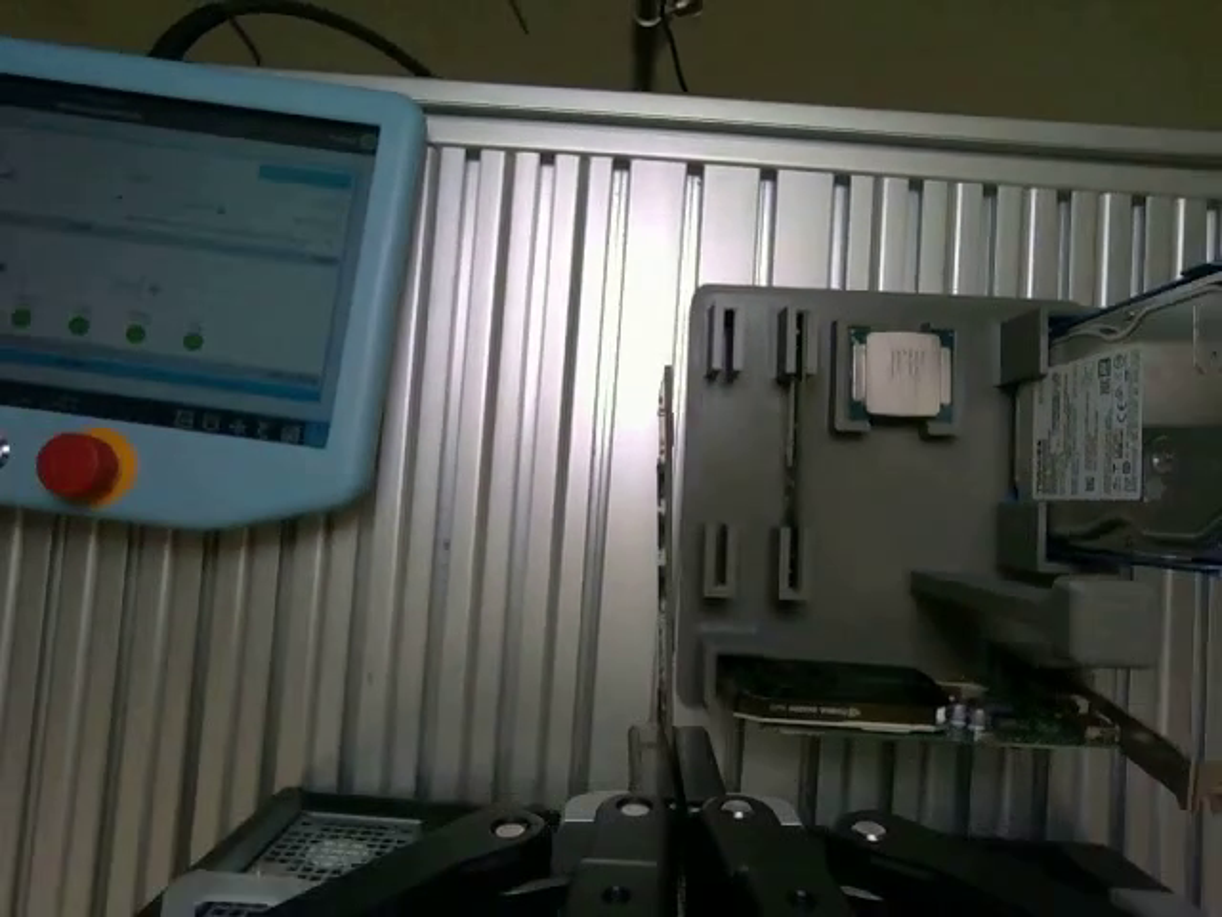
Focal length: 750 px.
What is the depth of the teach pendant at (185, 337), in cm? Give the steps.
Real span ≈ 22.8 cm
Endpoints: (164, 523), (216, 68)
Span in pixels = √((216 - 164)² + (523 - 68)²) = 458 px
Depth = focal length · real span / span in pixels = 750 · 22.8 / 458 = 37.3 cm
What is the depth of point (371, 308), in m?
0.362
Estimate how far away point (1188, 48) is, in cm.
129.4
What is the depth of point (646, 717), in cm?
38.4
